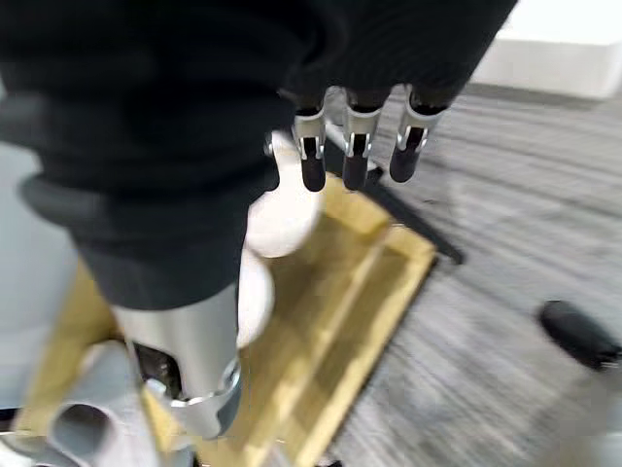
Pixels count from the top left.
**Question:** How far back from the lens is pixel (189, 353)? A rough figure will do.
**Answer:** roughly 67 mm

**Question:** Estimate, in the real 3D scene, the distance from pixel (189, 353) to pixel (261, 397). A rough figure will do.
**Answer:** roughly 455 mm

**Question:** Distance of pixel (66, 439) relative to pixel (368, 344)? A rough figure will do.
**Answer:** roughly 478 mm

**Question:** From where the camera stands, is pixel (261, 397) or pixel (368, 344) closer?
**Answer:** pixel (261, 397)

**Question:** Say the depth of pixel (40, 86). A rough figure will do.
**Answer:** roughly 35 mm

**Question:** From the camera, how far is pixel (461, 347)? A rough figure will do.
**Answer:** roughly 576 mm

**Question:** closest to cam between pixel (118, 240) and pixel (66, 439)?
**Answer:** pixel (118, 240)

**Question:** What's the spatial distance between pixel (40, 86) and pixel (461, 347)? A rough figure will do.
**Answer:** roughly 670 mm

